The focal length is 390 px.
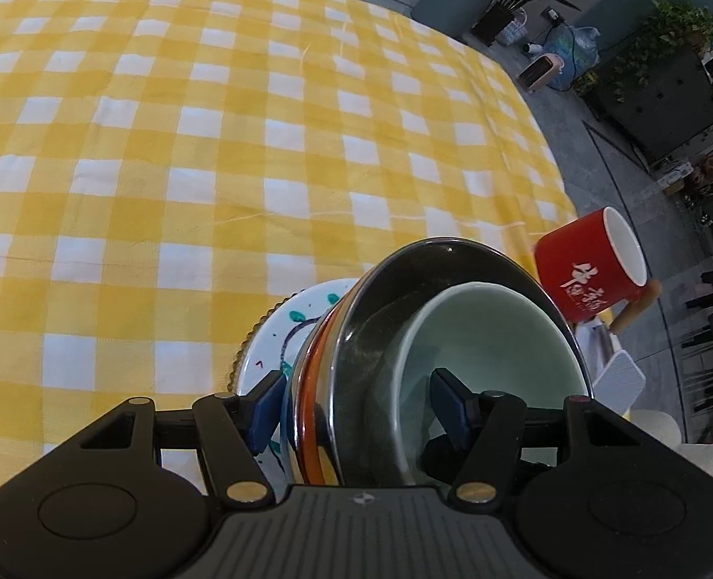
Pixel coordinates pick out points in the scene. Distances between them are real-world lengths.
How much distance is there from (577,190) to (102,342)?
5.567ft

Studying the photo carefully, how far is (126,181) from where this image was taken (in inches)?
7.85

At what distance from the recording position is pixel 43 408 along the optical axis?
140 mm

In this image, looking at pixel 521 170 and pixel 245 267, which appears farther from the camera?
pixel 521 170

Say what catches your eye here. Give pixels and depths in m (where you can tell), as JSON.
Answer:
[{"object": "steel bowl", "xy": [387, 303]}, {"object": "yellow checked cloth", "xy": [204, 120], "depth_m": 0.239}, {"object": "pale green bowl", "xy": [485, 349], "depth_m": 0.152}]

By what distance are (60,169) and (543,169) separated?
50.4 centimetres

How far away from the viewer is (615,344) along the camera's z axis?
35.1cm

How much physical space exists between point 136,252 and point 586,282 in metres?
0.338

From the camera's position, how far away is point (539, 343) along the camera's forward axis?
0.459ft

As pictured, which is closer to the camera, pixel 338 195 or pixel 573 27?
pixel 338 195

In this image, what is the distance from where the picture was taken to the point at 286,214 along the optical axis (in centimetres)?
24.4

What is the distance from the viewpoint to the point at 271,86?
0.278 metres

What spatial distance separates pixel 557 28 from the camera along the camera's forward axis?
1.652 metres

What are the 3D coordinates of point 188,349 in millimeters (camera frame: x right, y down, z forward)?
(-86, 31, 188)

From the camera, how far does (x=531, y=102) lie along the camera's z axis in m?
1.544

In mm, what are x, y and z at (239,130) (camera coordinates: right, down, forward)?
(-82, -111, 249)

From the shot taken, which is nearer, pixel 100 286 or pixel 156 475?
pixel 156 475

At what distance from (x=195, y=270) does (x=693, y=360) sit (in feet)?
8.617
